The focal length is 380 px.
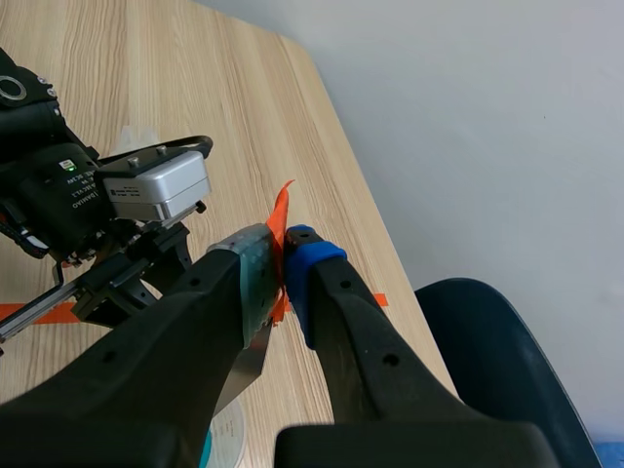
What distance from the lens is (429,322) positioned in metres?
0.595

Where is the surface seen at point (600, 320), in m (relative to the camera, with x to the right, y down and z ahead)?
(0.870, 0.273, 1.161)

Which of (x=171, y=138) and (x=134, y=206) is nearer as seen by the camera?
(x=134, y=206)

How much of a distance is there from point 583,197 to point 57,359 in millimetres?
1089

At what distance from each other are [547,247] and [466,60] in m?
0.570

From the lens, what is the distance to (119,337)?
6.7 centimetres

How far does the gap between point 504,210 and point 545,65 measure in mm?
369

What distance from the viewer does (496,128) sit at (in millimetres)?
887

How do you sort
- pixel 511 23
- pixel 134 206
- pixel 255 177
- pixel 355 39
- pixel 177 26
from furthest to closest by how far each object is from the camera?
pixel 355 39
pixel 511 23
pixel 177 26
pixel 255 177
pixel 134 206

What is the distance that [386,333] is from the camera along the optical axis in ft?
0.240

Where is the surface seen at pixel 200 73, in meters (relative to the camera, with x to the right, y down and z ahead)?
(-0.198, -0.267, 0.638)

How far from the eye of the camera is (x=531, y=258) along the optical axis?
108.9 cm

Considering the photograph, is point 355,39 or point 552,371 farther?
point 355,39

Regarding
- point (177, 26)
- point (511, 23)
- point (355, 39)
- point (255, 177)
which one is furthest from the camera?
point (355, 39)

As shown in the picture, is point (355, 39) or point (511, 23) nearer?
point (511, 23)

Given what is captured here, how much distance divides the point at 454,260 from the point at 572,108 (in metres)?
0.518

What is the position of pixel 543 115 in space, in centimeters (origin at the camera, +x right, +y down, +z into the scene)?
(50.3, -26.0, 84.2)

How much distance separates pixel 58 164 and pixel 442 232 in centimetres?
103.0

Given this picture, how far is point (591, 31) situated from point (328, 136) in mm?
548

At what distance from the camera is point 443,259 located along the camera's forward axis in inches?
46.41

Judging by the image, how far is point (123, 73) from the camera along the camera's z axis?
1.797 feet

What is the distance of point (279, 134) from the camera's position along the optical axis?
2.132 ft

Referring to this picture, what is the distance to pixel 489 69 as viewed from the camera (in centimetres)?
81.5
